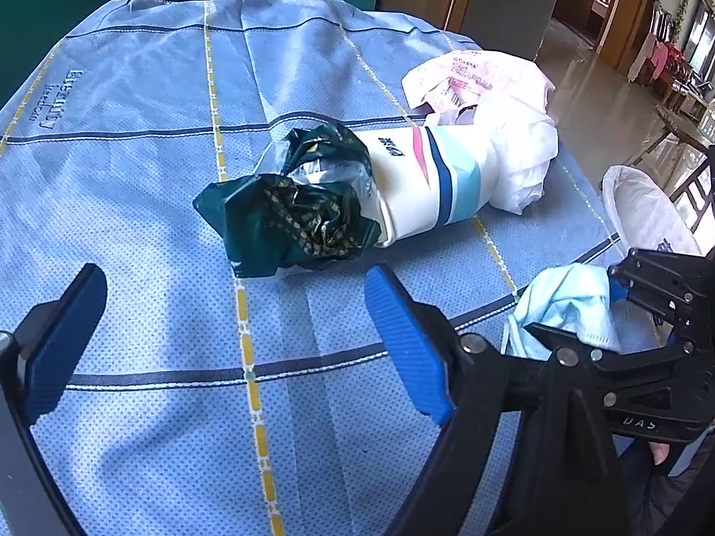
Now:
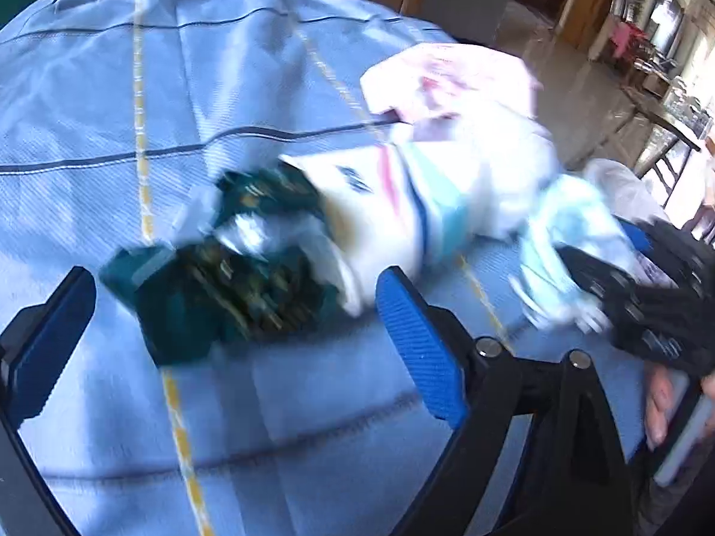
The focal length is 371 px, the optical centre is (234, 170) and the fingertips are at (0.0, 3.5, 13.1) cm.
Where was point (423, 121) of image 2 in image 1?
[450, 111]
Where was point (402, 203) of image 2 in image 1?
[430, 167]
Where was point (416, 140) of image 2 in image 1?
[444, 124]
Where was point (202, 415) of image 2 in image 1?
[265, 327]
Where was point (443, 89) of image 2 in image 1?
[470, 90]
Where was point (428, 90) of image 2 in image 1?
[456, 89]
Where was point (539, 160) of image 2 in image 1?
[546, 144]
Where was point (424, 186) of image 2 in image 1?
[448, 156]
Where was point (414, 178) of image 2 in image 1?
[440, 150]
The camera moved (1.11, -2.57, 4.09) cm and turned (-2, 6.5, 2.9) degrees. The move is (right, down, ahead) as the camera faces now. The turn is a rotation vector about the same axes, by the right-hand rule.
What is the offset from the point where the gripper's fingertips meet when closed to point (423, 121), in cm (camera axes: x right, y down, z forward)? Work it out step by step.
In image 1: (450, 111)
Lens distortion: too large to triangulate
Estimated depth ≈ 19.0 cm
Right of the camera ≈ 10.7 cm
Down from the camera ≈ -2.7 cm
From the fingertips = (right, down, depth) - fingertips = (10.7, -2.7, 19.0) - (0.0, 3.5, 13.1) = (10.7, -6.2, 5.9) cm
Between the fingers? no
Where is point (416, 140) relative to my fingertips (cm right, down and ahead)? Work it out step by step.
In image 1: (444, 124)
Lens distortion: too large to triangulate
Estimated depth ≈ 17.7 cm
Right of the camera ≈ 9.5 cm
Down from the camera ≈ -1.5 cm
From the fingertips = (right, down, depth) - fingertips = (9.5, -1.5, 17.7) - (0.0, 3.5, 13.1) = (9.5, -5.0, 4.6) cm
Between the fingers? no
